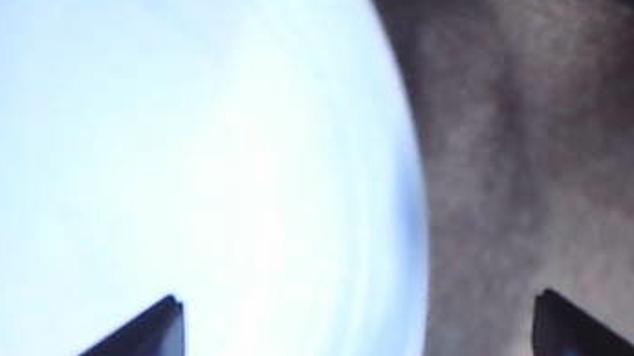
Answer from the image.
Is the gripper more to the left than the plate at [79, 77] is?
no
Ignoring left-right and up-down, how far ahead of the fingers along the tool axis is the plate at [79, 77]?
82 mm
